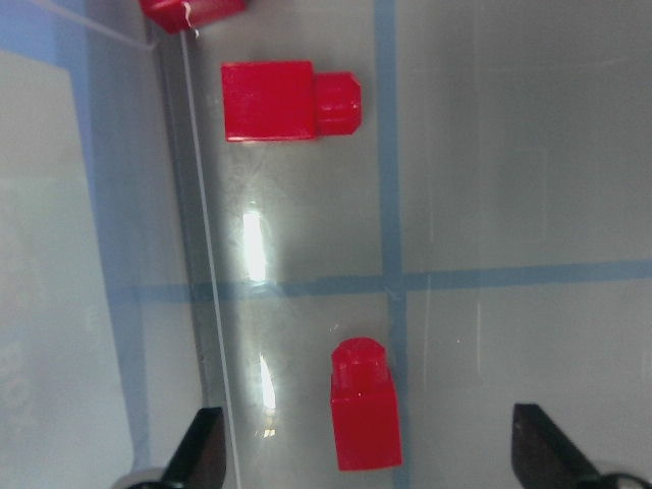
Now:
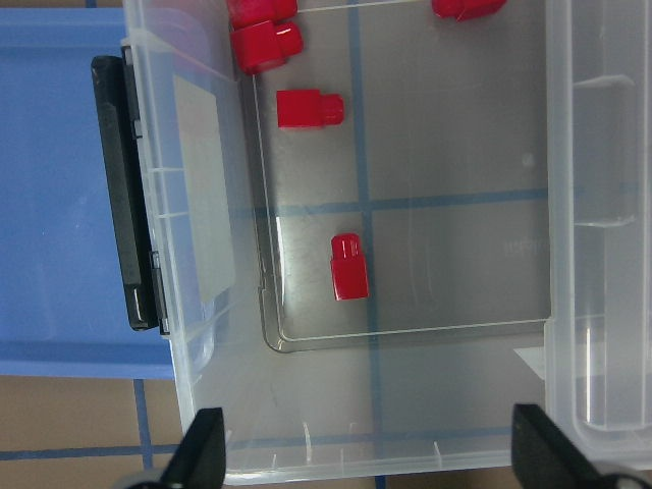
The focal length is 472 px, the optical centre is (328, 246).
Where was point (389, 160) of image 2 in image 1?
[443, 200]
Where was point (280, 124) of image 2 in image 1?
[229, 133]
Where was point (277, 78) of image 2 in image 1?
[228, 39]
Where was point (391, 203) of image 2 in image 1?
[444, 279]
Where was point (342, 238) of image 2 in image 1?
[352, 352]
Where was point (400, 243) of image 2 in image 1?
[458, 351]
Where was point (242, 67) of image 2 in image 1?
[152, 15]
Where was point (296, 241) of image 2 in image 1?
[268, 346]
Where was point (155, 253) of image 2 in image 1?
out of view
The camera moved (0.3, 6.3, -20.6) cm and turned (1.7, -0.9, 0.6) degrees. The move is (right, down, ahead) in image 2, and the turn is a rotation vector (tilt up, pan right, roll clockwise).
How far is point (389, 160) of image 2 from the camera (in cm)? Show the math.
Same point in image 1: (443, 200)
Lens distortion: small
With the camera's turn undone = (443, 200) rotated by (-1.7, 0.9, -0.6) degrees = (450, 213)
Parallax in x = 450 - 389 = 61 px
Pixels from centre = 450 - 328 = 122 px
Depth = (focal length * move right - pixels from centre * move ahead) / parallax = (472 * 0.3 - 122 * (-20.6)) / 61 = (141.6 - (-2513.2)) / 61 = 2654.8 / 61 = 43.5 cm
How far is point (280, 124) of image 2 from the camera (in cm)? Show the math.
Same point in image 1: (229, 133)
Lens distortion: small
With the camera's turn undone = (229, 133) rotated by (-1.7, 0.9, -0.6) degrees = (236, 149)
Parallax in x = 236 - 280 = -44 px
Pixels from centre = 236 - 328 = -92 px
Depth = (focal length * move right - pixels from centre * move ahead) / parallax = (472 * 0.3 - (-92) * (-20.6)) / (-44) = (141.6 - 1895.2) / (-44) = -1753.6 / (-44) = 39.9 cm
